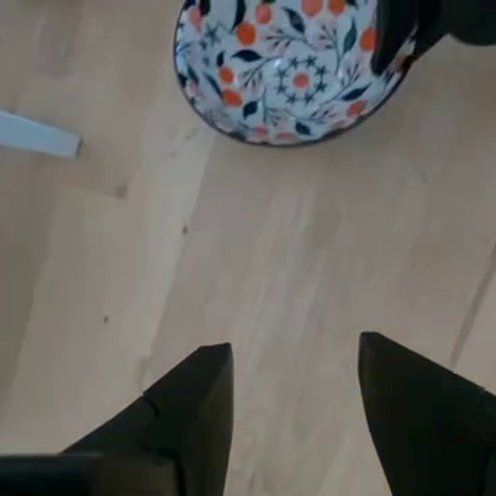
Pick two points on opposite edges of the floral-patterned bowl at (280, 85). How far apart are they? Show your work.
True size ~ 11.6 cm
Edge pixels: (177, 72), (404, 72)
Apparent size = 404 - 177 = 227 px
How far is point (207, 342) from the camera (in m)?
0.320
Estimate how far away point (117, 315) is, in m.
0.327
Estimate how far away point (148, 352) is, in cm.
32.7
